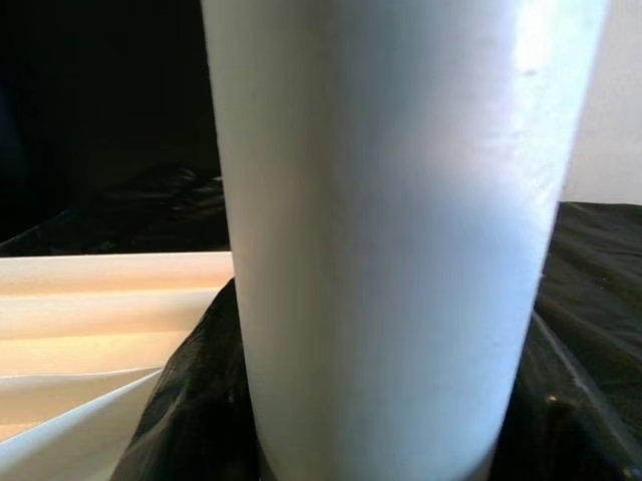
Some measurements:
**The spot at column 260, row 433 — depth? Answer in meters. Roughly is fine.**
0.06 metres

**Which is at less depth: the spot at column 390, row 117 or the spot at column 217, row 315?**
the spot at column 390, row 117

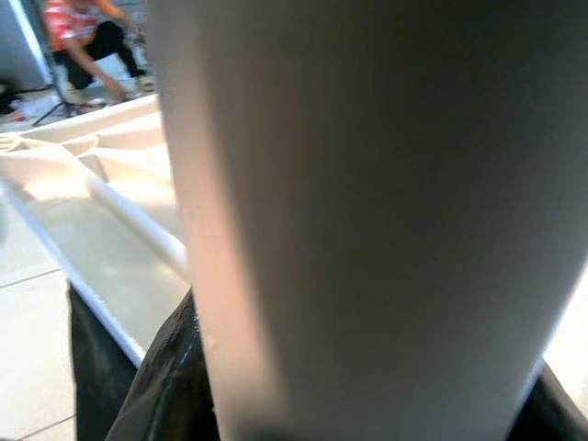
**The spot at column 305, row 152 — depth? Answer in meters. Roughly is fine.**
0.05 metres

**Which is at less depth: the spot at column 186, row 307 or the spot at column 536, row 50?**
the spot at column 536, row 50

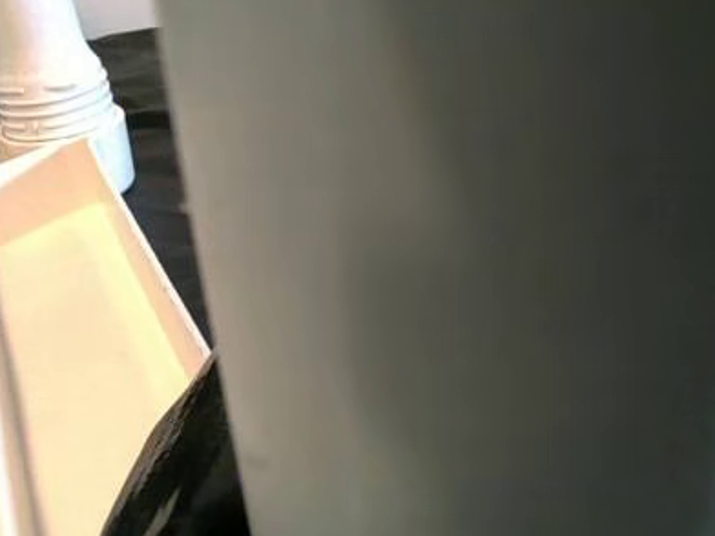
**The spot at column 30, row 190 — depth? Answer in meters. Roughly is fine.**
0.35 metres

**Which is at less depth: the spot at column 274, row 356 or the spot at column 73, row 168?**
the spot at column 274, row 356

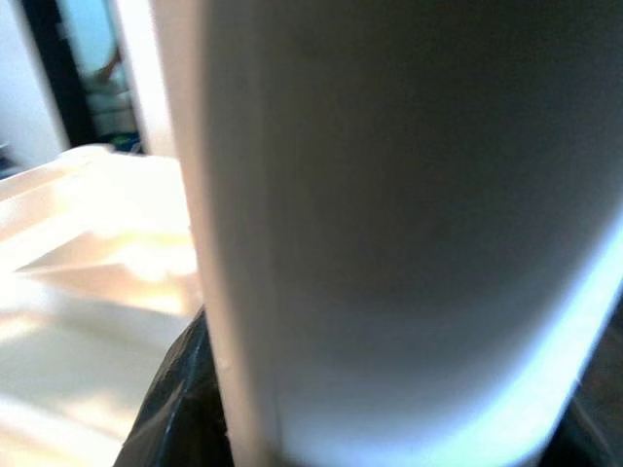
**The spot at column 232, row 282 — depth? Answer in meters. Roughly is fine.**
0.06 metres

